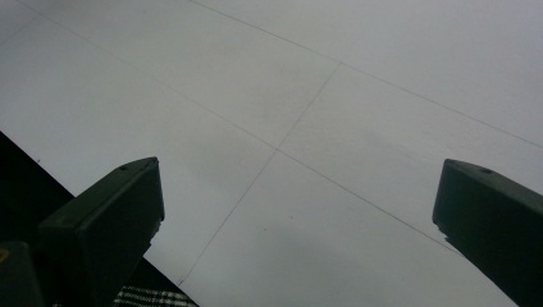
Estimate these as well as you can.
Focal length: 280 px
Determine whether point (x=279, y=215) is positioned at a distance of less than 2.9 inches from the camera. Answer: nope
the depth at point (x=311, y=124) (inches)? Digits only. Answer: 8.2
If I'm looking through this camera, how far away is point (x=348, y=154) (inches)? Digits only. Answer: 7.7
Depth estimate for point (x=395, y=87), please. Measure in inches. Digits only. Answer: 8.4
